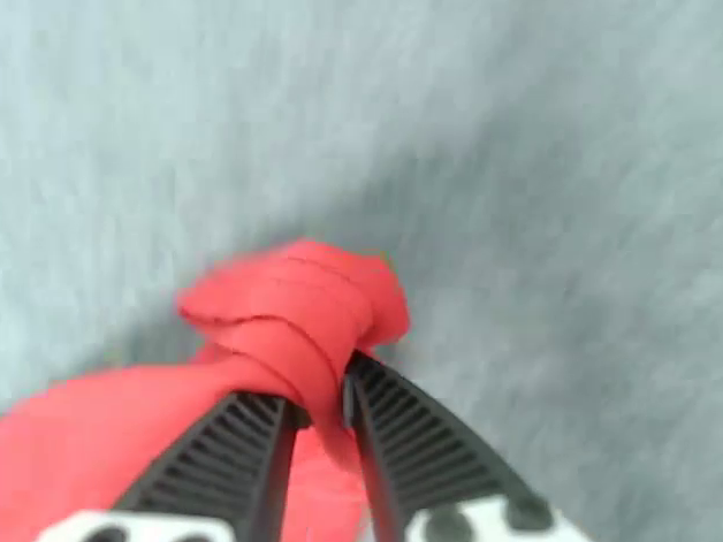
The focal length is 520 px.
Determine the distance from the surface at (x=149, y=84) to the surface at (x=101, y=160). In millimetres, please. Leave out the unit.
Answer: 51
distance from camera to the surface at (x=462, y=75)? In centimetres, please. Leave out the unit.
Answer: 27.6
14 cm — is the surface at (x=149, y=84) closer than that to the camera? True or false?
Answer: false
